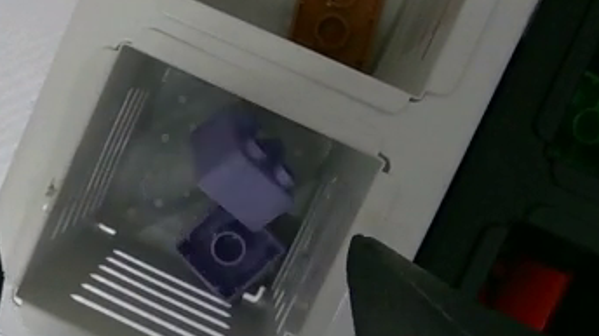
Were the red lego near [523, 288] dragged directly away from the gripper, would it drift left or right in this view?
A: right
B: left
A

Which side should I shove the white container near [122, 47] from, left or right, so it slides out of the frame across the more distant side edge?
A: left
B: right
A

